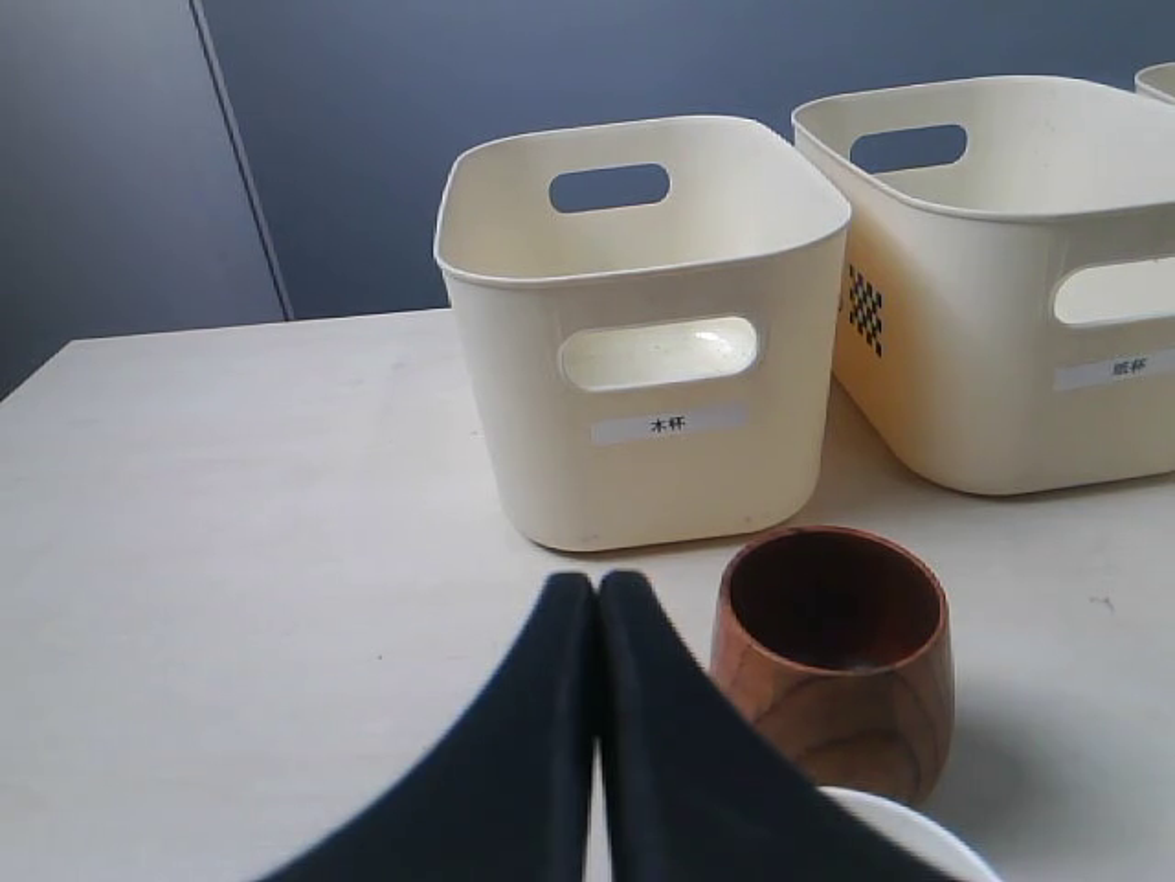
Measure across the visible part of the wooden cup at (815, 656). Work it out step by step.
Physical size ≈ 7.3 cm
Opposite edges: (713, 641), (953, 677)
Size in pixels = √((953 − 713)² + (677 − 641)²) = 243 px
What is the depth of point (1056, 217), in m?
0.365
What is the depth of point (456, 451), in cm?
54.6
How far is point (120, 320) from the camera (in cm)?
104.7
